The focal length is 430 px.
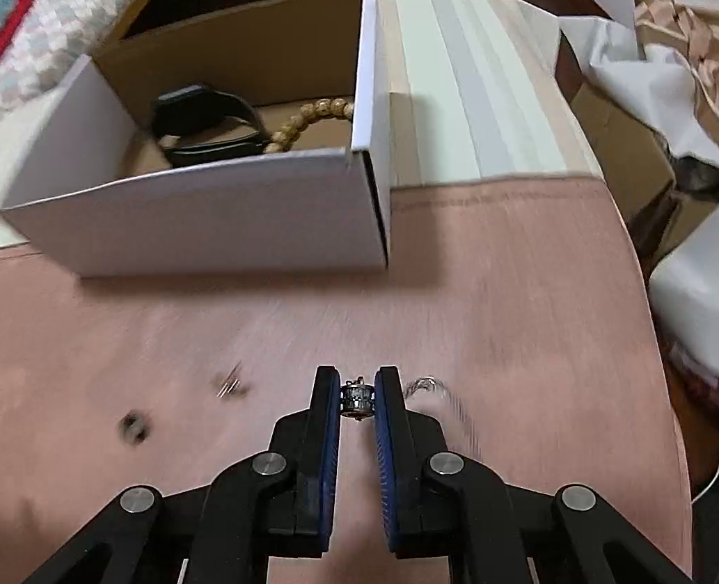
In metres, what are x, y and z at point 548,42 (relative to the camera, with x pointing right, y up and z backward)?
(0.160, 0.207, -0.290)

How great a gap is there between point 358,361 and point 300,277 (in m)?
0.046

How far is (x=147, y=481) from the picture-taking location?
0.504 ft

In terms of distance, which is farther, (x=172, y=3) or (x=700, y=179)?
(x=172, y=3)

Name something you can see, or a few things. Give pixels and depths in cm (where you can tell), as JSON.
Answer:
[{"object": "wooden bead bracelet", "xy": [304, 120]}, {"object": "silver chain necklace", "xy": [432, 385]}, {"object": "open white cardboard box", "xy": [219, 214], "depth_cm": 14.7}, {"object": "small dark ring", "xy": [134, 425]}, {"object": "pink blanket", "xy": [498, 284], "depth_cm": 16.9}, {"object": "black watch", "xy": [206, 123], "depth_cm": 23.2}]

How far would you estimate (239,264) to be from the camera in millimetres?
181

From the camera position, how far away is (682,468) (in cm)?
12.7

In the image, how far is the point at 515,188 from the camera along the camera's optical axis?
18.8cm

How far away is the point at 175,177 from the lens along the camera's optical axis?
12.8cm

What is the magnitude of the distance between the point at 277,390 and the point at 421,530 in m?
0.109

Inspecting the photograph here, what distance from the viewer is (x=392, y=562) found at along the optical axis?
0.130 meters

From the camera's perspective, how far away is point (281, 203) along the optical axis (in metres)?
0.141

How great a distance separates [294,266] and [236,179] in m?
0.059

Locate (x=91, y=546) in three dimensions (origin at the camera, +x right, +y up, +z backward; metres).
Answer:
(-0.042, -0.041, -0.049)

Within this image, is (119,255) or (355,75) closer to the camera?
(119,255)

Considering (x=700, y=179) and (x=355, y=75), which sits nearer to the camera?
(x=355, y=75)

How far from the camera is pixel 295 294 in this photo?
0.182 metres

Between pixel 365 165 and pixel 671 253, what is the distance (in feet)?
1.924
